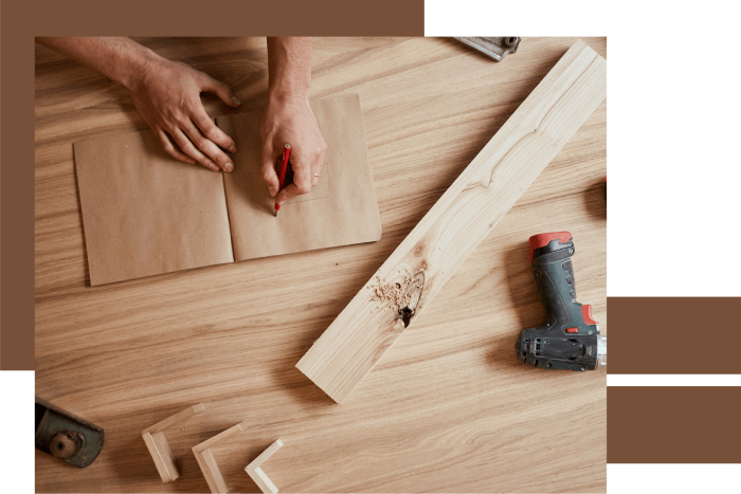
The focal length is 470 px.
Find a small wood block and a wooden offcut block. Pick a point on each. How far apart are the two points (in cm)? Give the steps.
Small wood block: at (162, 443), depth ≈ 65.0 cm
Wooden offcut block: at (458, 221), depth ≈ 65.6 cm
Offset in the image plane ≈ 51.1 cm
Depth offset = 65.6 - 65.0 = 0.6 cm
Distance = √(offset in the image plane² + depth offset²) = √(51.1² + 0.6²) = 51.1 cm
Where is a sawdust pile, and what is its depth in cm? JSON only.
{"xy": [391, 293], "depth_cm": 64.6}
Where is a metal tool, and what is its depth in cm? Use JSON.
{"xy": [560, 312], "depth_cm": 63.4}
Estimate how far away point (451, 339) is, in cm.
66.4
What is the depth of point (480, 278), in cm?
66.9
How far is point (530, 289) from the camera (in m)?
0.668
